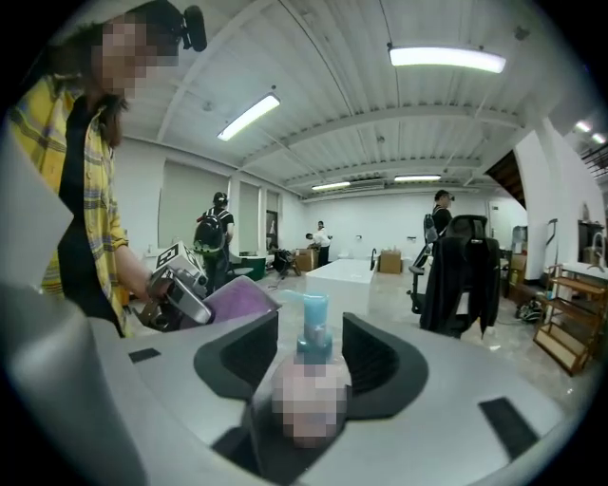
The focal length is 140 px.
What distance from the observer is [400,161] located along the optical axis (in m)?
2.856

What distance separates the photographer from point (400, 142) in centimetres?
223.9

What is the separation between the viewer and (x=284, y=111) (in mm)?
1716

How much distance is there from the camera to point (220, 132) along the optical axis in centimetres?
164.8

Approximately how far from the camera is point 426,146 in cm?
214.1

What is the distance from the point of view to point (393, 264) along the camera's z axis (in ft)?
12.043

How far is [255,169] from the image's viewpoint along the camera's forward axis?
3528 millimetres

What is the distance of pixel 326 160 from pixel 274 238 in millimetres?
3051

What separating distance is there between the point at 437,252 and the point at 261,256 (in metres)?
4.040

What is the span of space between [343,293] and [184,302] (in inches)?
57.79

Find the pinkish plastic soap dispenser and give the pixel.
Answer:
[313,333]

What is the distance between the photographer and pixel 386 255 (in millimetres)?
3779

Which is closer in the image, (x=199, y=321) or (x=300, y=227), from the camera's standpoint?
(x=199, y=321)

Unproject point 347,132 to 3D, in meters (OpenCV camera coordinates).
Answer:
(0.726, -2.046, 2.192)

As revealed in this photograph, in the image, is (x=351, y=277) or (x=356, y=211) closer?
(x=351, y=277)

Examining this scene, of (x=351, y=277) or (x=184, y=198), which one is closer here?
(x=351, y=277)

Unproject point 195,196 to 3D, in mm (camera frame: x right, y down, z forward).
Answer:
(-2505, -1068, 2632)

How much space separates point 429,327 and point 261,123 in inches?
129.98
